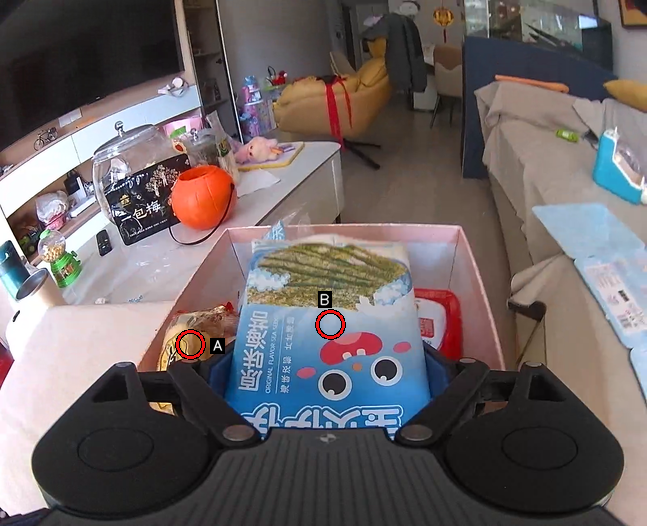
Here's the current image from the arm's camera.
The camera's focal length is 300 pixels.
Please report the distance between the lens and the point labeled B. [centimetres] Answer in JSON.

{"answer_cm": 12.8}

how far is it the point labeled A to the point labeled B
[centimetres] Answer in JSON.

{"answer_cm": 7.7}

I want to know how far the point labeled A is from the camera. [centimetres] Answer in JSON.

{"answer_cm": 14.5}

